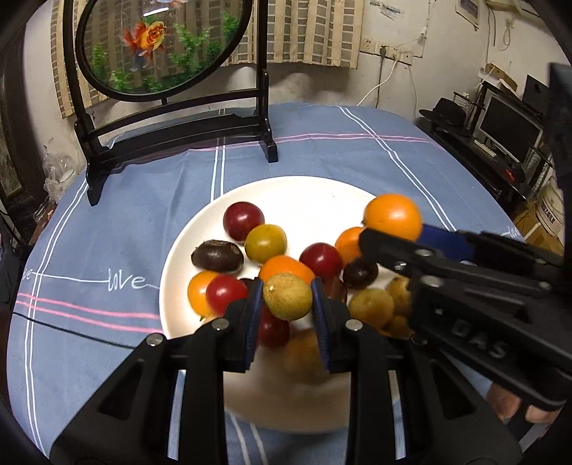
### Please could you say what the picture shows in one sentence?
The picture shows a black gripper holding a small round item over a white plate of colourful fruit-like items on a blue striped cloth.

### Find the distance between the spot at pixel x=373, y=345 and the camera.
It's 6.3 centimetres away.

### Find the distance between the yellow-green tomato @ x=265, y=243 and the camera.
Looks like 19.0 centimetres.

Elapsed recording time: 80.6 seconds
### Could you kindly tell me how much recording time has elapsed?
80.6 seconds

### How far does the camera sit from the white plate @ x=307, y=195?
Depth: 25.5 centimetres.

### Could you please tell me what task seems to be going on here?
A black gripper seems to be picking up or placing a small round, yellowish fruit-like item at a plate of similar items.

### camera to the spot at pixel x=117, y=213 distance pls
I'd say 25.3 centimetres.

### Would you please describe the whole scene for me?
A white round plate holding red, orange, yellow-green and dark fruit-like items sits on a blue striped cloth, with a black gripper holding a round yellowish item above it. A dark-framed stand with an oval panel showing an orange fish-like shape and green plants is at the back of the cloth. Behind it are a pale wall with a striped curtain, some cables, and a cluttered dark desk with a screen on the right.

